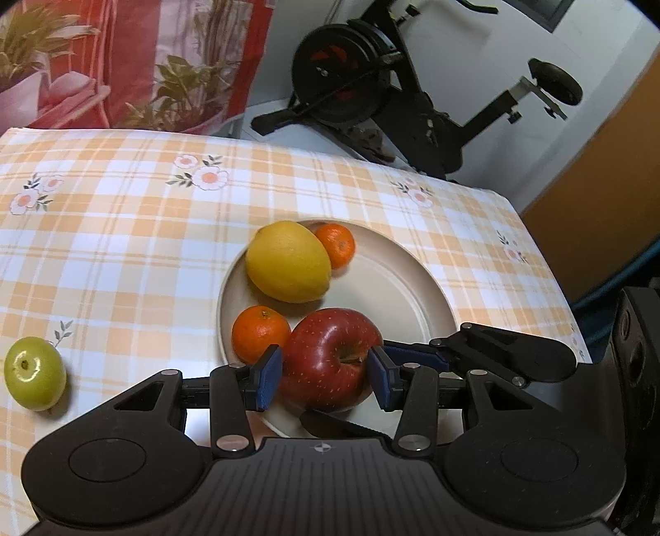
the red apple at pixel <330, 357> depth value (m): 0.15
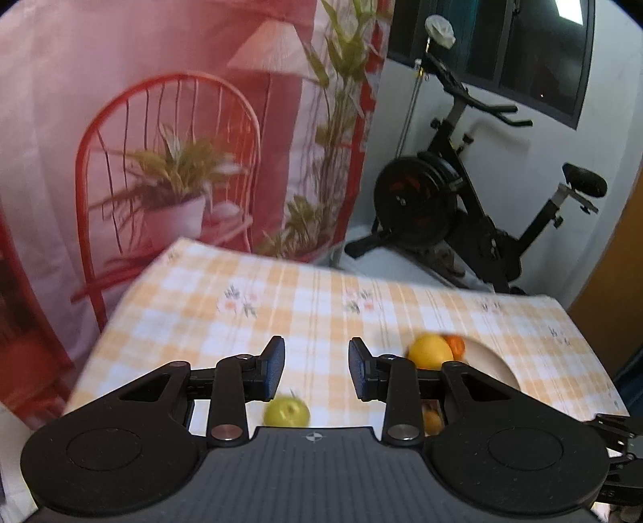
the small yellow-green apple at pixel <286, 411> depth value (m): 0.27
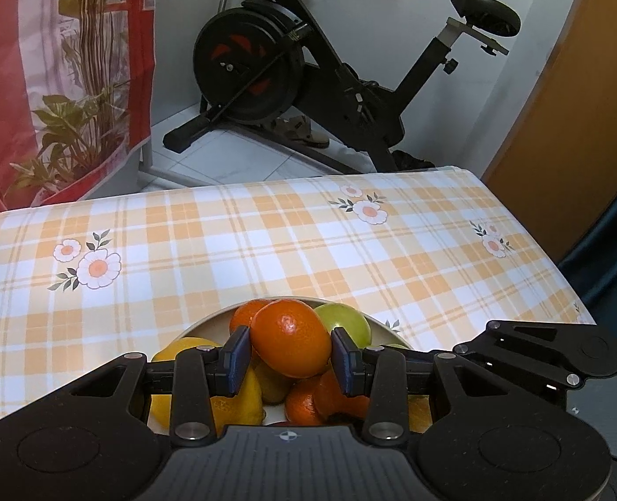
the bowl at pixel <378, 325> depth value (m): 0.22
